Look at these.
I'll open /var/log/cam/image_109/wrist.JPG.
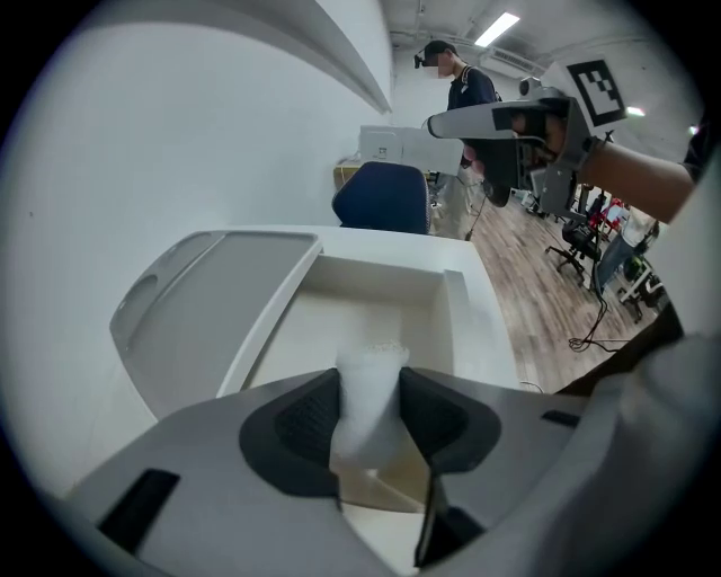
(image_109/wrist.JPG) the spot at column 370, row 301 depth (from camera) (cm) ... 18.9
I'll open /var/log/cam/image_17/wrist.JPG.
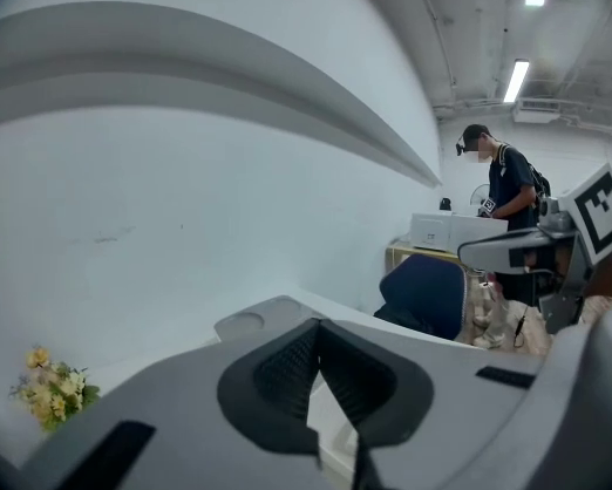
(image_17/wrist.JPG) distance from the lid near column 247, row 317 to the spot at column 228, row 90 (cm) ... 58.3
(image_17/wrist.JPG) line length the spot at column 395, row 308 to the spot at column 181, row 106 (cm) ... 112.0
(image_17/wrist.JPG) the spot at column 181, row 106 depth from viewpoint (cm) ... 30.1
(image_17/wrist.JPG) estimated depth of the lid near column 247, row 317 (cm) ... 36.0
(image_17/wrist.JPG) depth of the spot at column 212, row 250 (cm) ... 42.6
